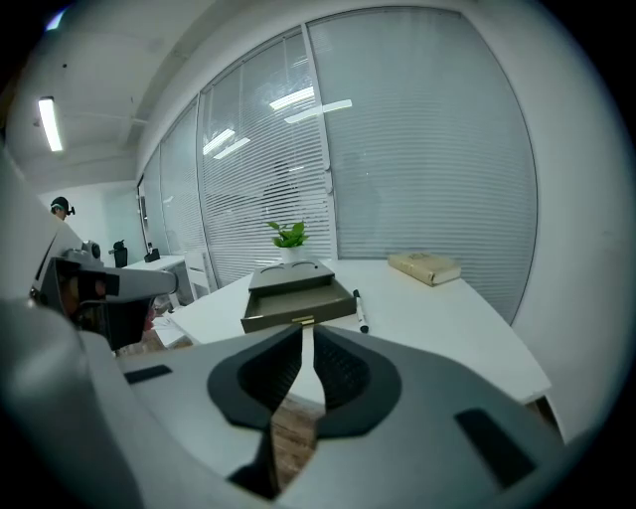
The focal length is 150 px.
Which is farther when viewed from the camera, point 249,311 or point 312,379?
point 249,311

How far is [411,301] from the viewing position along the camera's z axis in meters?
0.313

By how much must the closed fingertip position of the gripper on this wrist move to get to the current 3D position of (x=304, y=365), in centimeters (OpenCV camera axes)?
(-0.4, 11.6, 9.1)

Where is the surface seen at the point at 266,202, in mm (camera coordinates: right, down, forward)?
(-258, -298, 810)

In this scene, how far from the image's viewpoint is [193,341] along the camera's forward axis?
0.253 meters

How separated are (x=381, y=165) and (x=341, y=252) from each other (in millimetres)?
434

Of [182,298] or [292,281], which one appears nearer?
[292,281]

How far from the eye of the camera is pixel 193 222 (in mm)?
1151

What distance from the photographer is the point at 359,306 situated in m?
0.307

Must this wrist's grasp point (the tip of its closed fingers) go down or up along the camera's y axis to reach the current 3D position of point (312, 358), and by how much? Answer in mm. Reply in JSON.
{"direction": "down", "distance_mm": 111}

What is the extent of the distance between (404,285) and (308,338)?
1.028 ft

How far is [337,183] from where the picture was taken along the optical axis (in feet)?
2.110

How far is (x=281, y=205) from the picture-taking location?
78.0cm

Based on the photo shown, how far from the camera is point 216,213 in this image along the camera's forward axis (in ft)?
3.306

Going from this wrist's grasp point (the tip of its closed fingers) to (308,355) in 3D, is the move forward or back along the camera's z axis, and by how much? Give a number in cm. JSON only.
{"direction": "forward", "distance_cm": 10.8}

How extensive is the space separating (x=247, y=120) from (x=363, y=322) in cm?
118.5

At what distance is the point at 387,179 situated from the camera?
0.560m

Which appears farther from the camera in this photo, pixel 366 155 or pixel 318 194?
pixel 318 194

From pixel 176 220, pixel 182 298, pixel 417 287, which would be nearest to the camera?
pixel 417 287

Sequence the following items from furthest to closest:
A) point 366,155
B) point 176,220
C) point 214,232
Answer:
point 176,220 → point 214,232 → point 366,155

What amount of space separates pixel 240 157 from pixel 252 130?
0.183m

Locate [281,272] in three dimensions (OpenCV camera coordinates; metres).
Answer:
(-0.098, 0.059, 0.473)

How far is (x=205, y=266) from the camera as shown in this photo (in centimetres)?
84.0

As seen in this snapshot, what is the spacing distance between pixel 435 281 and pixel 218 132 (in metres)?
1.516

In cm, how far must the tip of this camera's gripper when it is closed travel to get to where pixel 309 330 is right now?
19.0

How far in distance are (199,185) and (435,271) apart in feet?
5.127

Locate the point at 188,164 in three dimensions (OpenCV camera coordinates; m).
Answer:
(-1.133, -0.825, 1.013)
